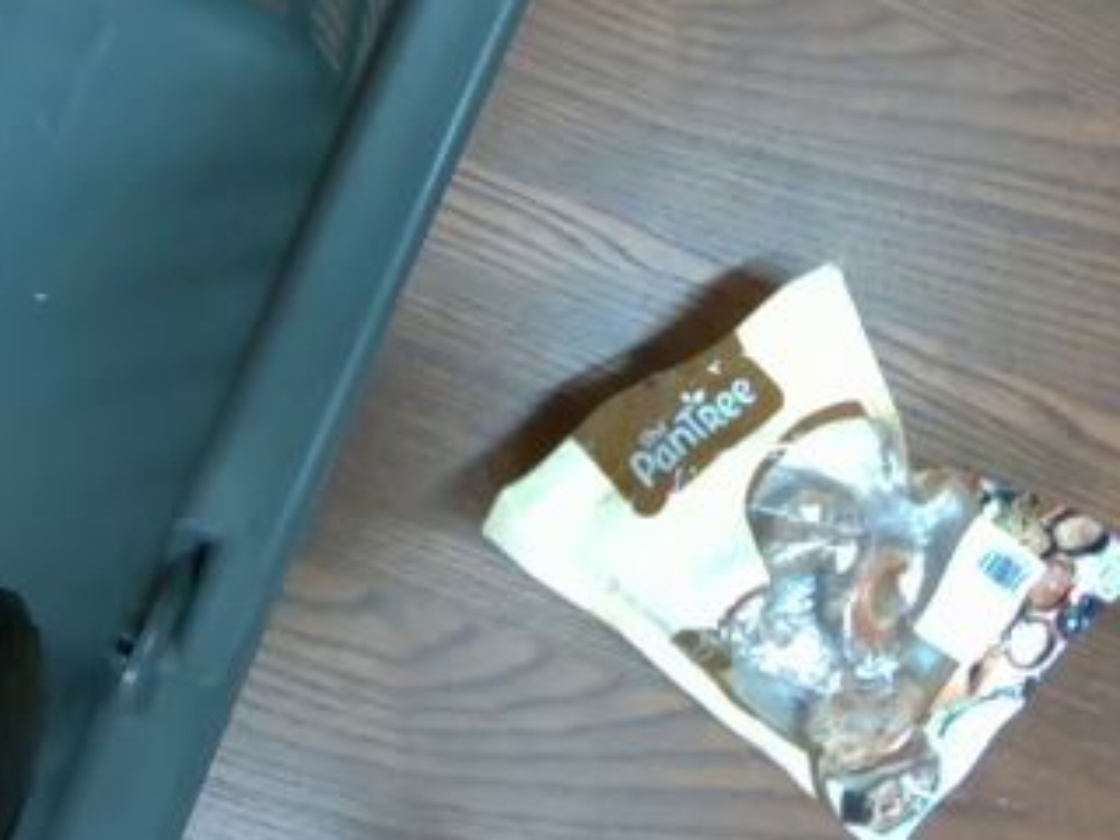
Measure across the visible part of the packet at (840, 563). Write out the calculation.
Actual size: about 19.5 cm
Edge pixels: (640, 383), (1009, 715)
Apparent size = sqrt((1009 - 640)^2 + (715 - 383)^2) = 496 px
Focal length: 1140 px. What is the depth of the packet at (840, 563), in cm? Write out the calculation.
Distance = focal length * actual size / apparent size = 1140 * 19.5 / 496 = 44.8 cm
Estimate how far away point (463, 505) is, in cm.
42.6
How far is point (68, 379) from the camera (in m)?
0.40
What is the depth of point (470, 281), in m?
0.43
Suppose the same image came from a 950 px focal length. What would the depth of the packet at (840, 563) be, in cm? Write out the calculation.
Distance = focal length * actual size / apparent size = 950 * 19.5 / 496 = 37.3 cm
